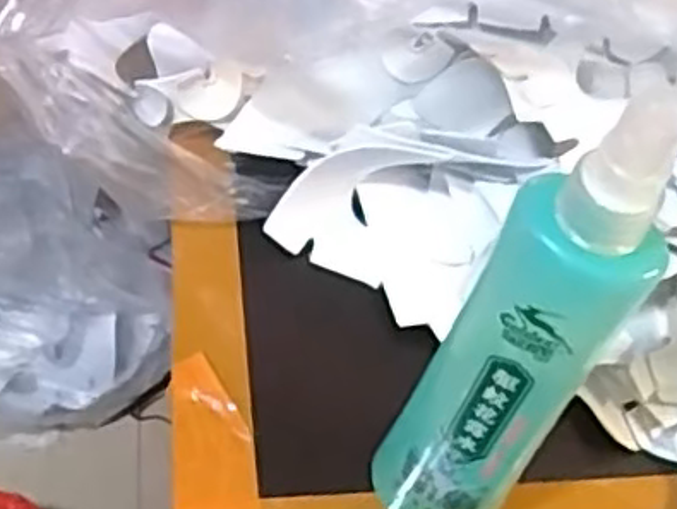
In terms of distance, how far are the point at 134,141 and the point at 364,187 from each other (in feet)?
0.37

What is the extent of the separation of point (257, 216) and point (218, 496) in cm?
13.1

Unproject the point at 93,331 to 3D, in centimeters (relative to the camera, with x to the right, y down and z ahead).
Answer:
(-29.2, 9.0, 116.2)

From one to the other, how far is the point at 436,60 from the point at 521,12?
51 millimetres

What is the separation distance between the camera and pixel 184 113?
45.8 cm

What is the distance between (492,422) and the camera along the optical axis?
1.011 ft

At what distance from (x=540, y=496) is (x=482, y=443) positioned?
9.7cm

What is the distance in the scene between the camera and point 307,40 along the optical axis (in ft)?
1.53

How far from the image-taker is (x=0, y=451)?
3.886 ft

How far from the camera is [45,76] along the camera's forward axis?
409 millimetres

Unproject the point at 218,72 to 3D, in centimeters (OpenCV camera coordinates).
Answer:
(-5.8, -8.8, 46.1)

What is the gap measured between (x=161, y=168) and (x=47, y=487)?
0.84 metres

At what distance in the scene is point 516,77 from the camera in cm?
42.0

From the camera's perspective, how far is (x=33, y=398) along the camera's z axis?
115.1cm

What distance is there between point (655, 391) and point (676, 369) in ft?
0.04

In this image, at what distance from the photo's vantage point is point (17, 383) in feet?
3.74

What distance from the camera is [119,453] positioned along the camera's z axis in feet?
3.90

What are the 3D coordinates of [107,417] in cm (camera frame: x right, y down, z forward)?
(-28.4, 19.7, 120.2)
